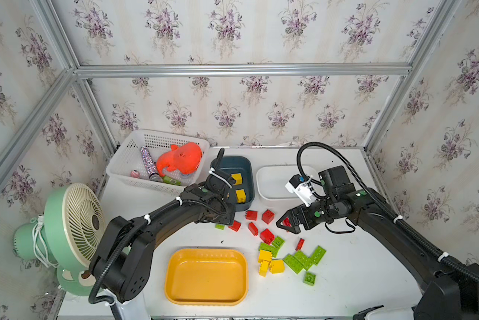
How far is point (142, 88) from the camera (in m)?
1.094
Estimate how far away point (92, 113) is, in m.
1.080
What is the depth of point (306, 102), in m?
1.147
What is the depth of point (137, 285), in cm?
48.2
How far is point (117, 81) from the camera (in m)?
1.081
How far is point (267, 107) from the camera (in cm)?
116.4
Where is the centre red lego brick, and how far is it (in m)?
(266, 236), 0.937 m
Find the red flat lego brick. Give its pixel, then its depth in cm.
(251, 227), 95.8 cm
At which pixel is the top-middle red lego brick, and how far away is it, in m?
(268, 216), 0.976 m
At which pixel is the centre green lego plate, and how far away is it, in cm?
(262, 245), 92.7 cm
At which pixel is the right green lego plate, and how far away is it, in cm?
(319, 252), 92.3 cm
